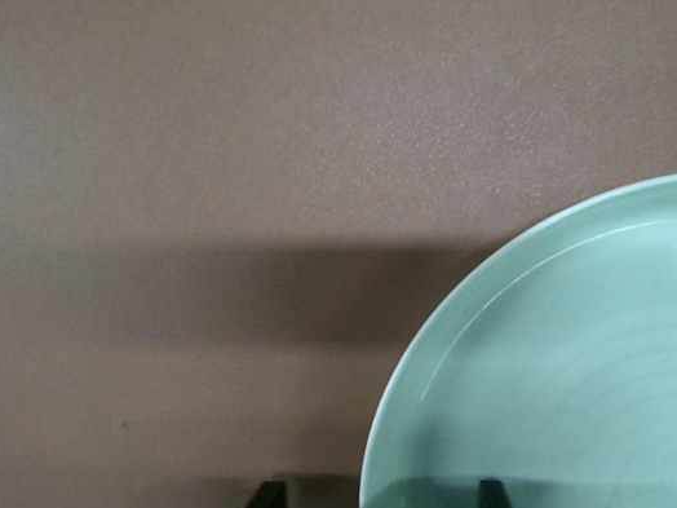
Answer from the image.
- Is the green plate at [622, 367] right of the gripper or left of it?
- right
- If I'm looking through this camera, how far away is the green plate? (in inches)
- 5.5 in
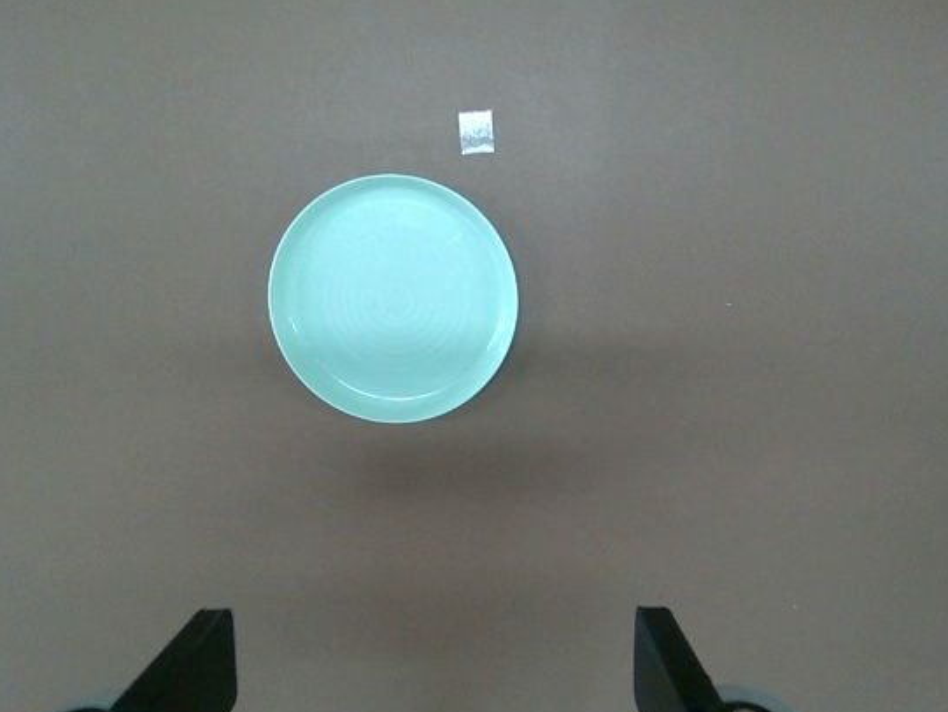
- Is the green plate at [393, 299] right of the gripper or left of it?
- left
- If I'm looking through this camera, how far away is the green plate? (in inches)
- 20.2 in
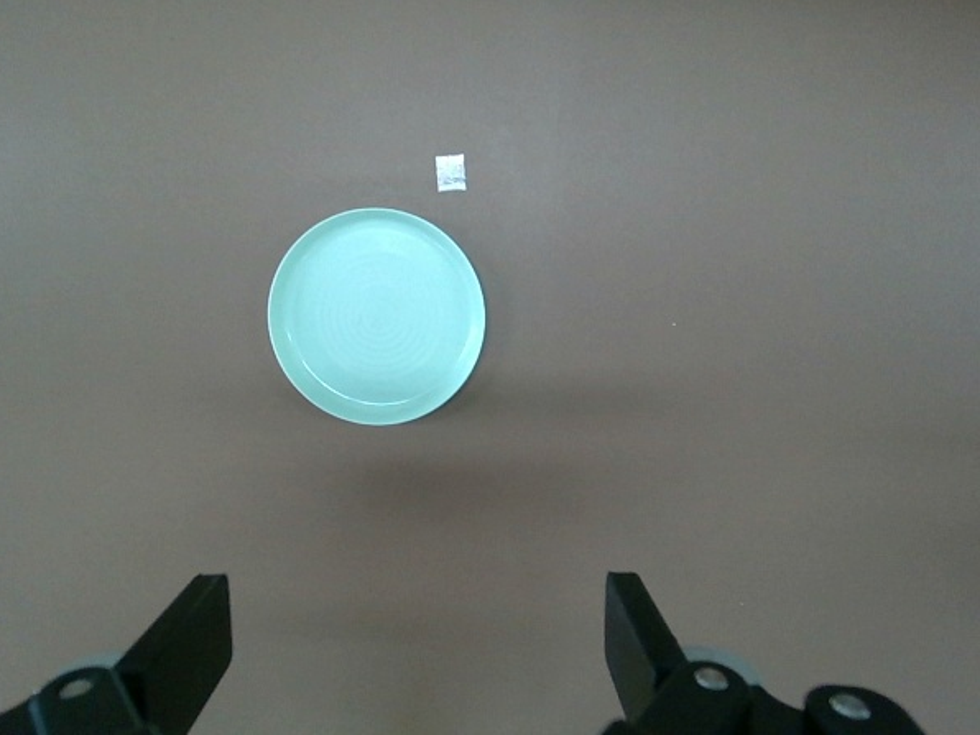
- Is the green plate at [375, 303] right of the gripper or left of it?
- left
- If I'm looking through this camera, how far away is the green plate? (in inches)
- 21.7 in
